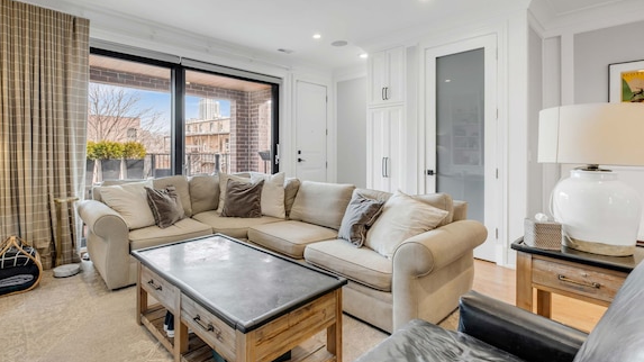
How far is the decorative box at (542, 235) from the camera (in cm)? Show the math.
Opposite edges: (523, 235), (562, 235)
Actual size ≈ 18.0 cm
Size in the image = 562 − 523 = 39 px
Focal length ≈ 330 px
Depth = focal length × actual size ÷ size in the image = 330 × 18.0 ÷ 39 = 152.3 cm
